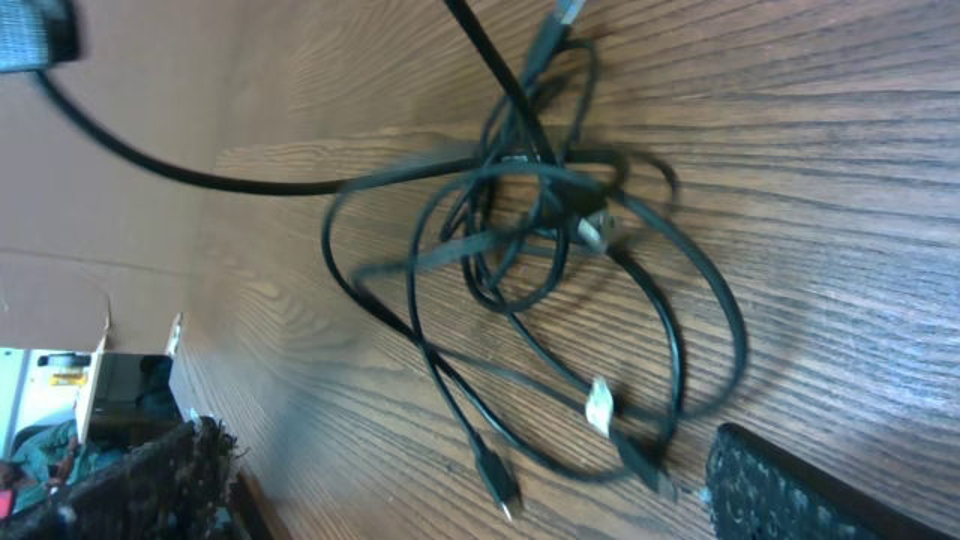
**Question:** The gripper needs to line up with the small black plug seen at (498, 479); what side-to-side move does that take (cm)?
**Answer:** right 1.1

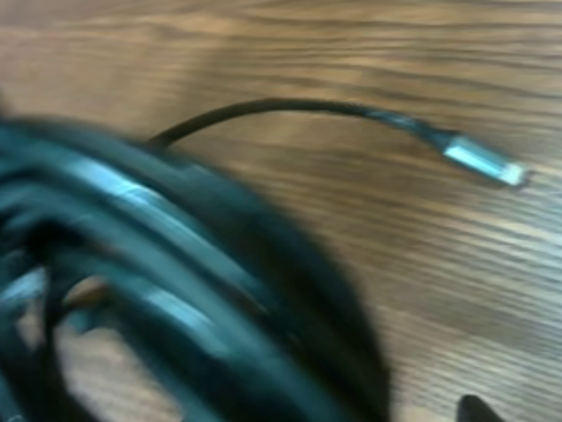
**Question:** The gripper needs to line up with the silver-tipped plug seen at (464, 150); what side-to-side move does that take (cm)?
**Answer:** right 4.1

